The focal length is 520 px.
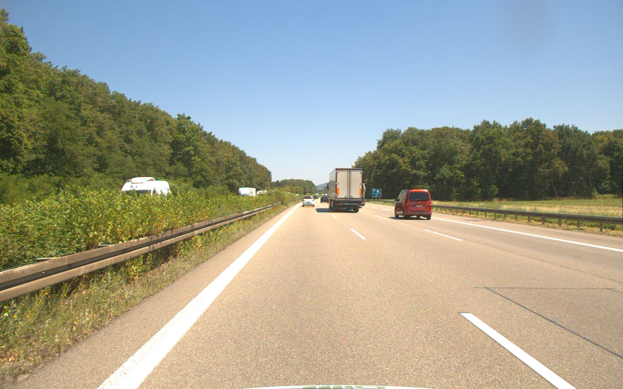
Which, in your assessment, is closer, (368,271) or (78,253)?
(78,253)

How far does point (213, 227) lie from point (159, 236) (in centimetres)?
642

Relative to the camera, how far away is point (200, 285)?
8.81 meters

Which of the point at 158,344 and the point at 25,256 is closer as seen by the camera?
the point at 158,344

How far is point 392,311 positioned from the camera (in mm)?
6926

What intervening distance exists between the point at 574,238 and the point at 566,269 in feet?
28.8

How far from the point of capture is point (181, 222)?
39.6ft

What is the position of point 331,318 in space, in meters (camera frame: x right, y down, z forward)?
(0.19, 1.51, 6.53)

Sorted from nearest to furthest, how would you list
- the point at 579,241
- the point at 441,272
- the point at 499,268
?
the point at 441,272 → the point at 499,268 → the point at 579,241

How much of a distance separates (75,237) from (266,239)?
1047 centimetres

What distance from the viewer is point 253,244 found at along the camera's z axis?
630 inches

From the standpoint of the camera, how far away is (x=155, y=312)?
6768 millimetres

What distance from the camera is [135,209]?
9409 millimetres

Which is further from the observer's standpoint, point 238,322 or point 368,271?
point 368,271

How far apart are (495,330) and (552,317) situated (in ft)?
3.98

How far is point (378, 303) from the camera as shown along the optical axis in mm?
7466

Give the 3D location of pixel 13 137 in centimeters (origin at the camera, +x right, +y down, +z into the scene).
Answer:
(-2899, -492, 5015)

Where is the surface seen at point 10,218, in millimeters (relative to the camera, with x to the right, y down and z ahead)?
(-4672, 398, 7991)

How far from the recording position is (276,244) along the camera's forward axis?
1620cm

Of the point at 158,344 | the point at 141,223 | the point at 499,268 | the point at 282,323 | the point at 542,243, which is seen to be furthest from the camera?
the point at 542,243

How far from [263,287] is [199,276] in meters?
1.74

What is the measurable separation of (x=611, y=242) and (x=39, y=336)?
1797 centimetres

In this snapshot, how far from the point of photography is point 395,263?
12032mm
